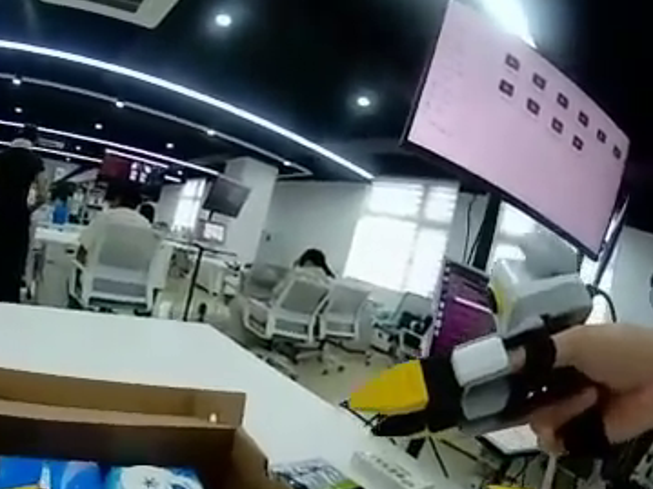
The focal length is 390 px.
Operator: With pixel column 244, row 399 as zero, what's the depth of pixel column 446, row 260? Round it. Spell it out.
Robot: thirty-four centimetres
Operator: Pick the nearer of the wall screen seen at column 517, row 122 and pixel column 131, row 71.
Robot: the wall screen seen at column 517, row 122
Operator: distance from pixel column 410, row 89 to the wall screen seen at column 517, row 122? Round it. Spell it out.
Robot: three hundred seventeen centimetres
